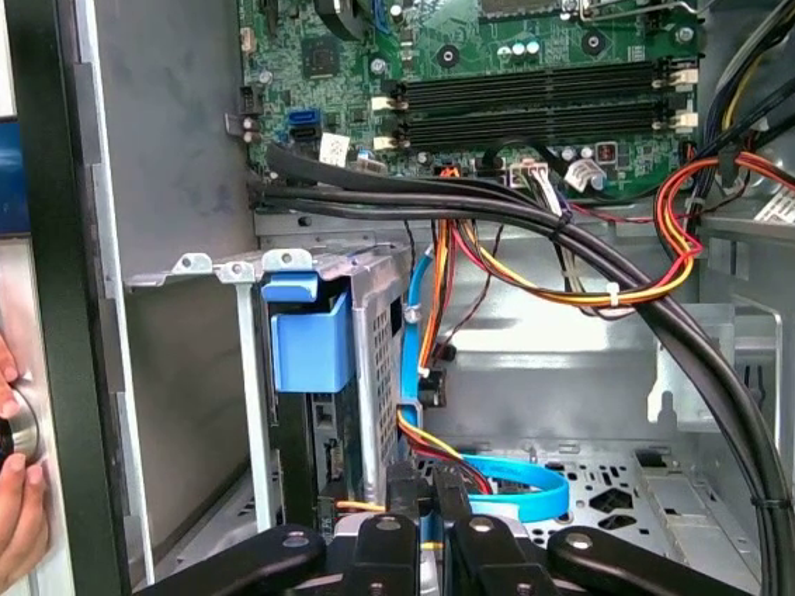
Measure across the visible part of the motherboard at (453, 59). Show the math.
True size ~ 24.0 cm
Opposite edges: (243, 59), (695, 59)
Size in pixels = 695 - 243 = 452 px
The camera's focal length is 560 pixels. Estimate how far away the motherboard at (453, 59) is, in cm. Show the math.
Depth = focal length * true size / size in pixels = 560 * 24.0 / 452 = 29.7 cm
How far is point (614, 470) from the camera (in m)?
0.31
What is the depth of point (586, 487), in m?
0.29
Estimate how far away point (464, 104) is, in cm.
29.6
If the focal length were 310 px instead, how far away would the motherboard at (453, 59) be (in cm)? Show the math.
Depth = focal length * true size / size in pixels = 310 * 24.0 / 452 = 16.5 cm
